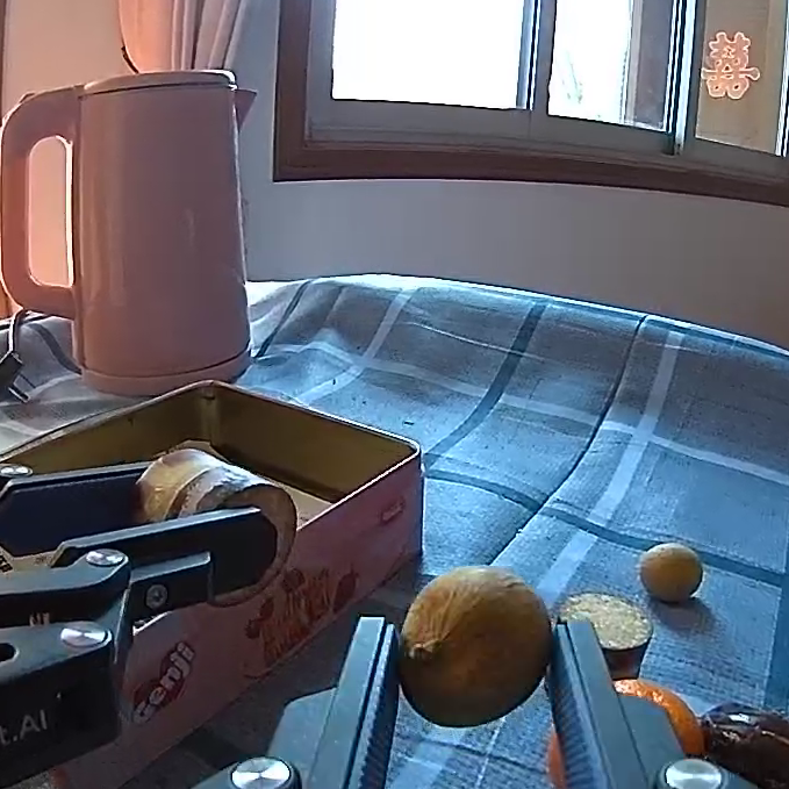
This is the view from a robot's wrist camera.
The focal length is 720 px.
- Which side edge, right or left, would the pink kettle leave the frame through if it took the longest horizontal path out?
= right
- With zero at the image's left edge, would a horizontal ruler reading at the pink kettle exceed one at the small brownish fruit located at (x=475, y=632)?
= no
